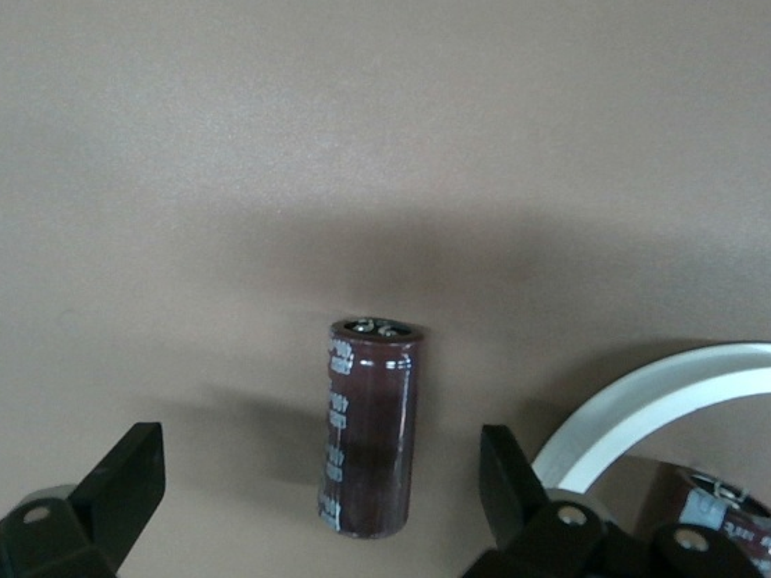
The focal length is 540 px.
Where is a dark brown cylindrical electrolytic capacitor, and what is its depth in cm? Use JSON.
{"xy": [374, 352], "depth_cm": 16.0}
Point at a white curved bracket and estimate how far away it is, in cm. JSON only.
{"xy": [680, 384], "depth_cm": 16.0}
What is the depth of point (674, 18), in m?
0.172
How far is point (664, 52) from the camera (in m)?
0.172
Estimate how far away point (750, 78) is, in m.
0.171
